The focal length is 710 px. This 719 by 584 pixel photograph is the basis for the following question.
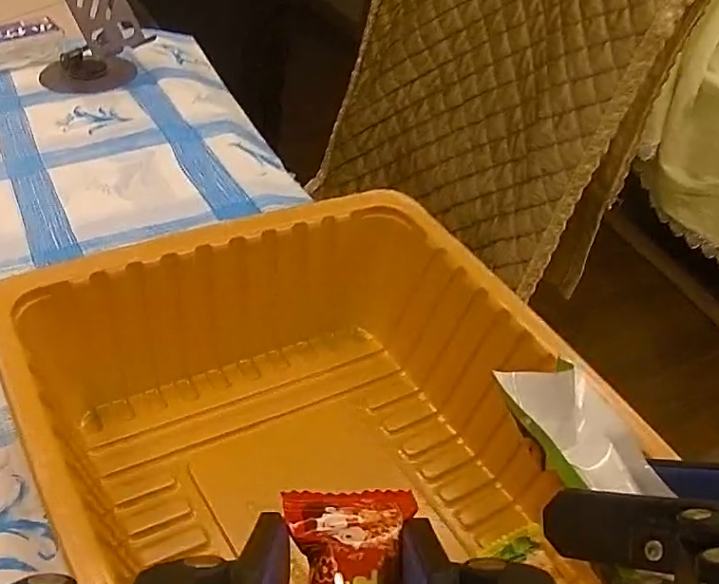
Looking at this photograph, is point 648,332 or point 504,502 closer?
point 504,502

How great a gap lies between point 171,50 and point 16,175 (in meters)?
0.253

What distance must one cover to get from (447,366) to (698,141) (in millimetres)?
1662

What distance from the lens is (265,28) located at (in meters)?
1.101

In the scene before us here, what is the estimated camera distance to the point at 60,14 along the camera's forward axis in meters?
0.692

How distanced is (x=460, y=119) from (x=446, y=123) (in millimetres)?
25

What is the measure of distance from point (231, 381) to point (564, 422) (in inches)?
7.20

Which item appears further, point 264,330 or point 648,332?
point 648,332

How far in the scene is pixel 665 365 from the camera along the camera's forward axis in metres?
1.603

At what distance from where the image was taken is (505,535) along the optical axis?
0.292 metres

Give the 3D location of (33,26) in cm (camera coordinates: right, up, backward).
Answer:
(-30.2, 25.6, -58.3)

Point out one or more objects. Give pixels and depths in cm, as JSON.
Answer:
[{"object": "orange plastic tray", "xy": [178, 301], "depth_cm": 30.9}, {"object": "red candy packet", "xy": [353, 576], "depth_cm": 13.4}]

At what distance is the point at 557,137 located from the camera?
29.49 inches

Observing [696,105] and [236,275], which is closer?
[236,275]

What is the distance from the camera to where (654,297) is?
5.943 feet

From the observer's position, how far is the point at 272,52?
1130 millimetres

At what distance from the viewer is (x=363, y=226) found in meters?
0.356

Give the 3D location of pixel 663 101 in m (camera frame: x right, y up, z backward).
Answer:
(0.789, 0.511, -1.688)
